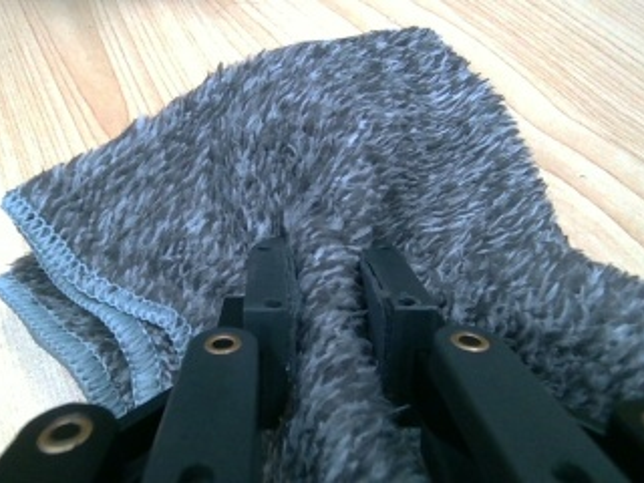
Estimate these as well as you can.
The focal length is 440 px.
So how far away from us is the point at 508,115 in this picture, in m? 0.128 m
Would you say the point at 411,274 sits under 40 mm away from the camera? no
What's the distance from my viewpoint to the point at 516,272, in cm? 9.5 cm
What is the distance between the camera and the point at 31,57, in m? 0.153 m
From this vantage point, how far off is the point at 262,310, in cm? 7.2 cm
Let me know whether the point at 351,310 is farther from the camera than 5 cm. yes
